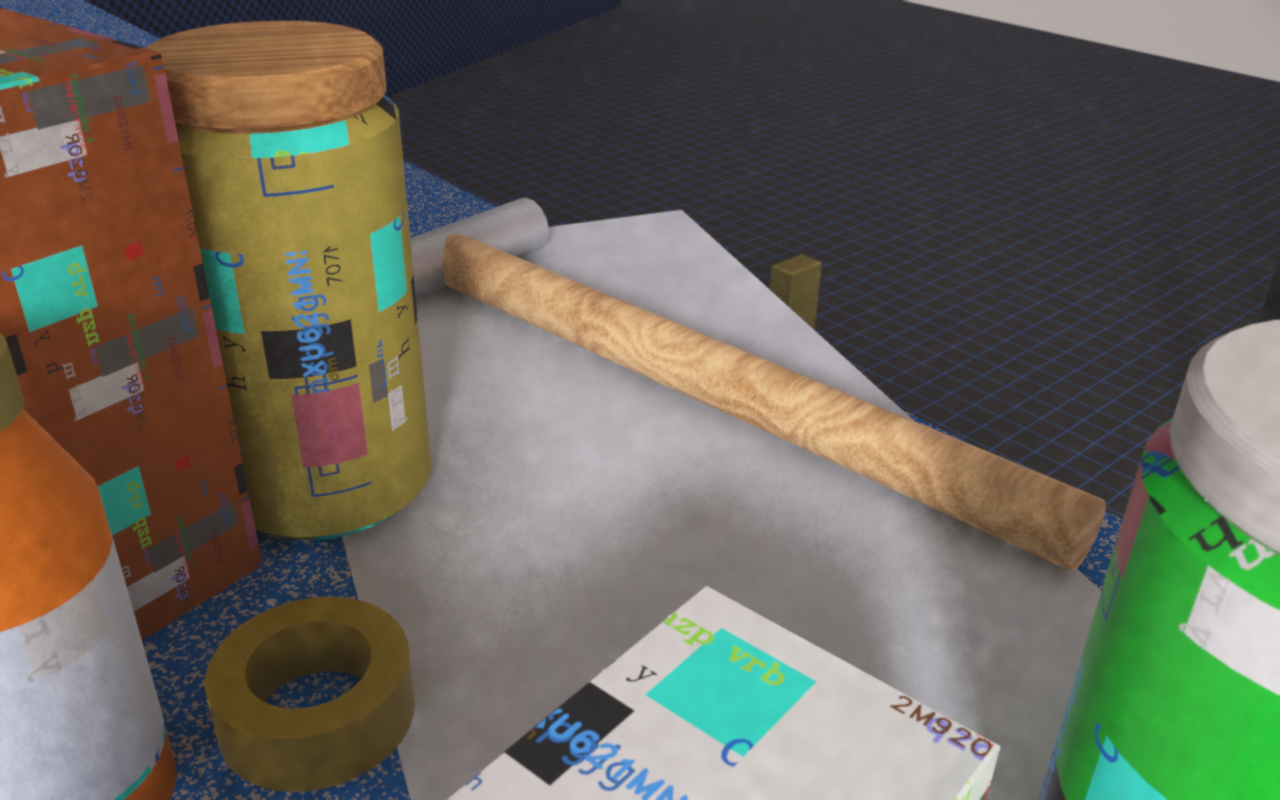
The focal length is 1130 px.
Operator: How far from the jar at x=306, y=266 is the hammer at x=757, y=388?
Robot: around 0.173 metres
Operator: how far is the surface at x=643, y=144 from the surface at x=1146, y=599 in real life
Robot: around 3.422 metres
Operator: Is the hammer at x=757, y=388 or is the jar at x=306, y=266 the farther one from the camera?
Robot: the hammer
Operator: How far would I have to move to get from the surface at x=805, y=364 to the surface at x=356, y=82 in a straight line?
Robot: around 0.236 metres
